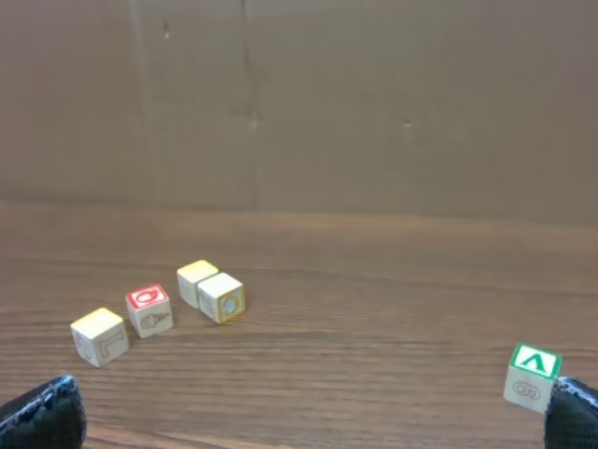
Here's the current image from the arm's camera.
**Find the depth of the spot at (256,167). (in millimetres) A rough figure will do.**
638

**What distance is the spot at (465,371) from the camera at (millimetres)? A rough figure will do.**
355

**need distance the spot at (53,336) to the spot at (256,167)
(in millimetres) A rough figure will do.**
319

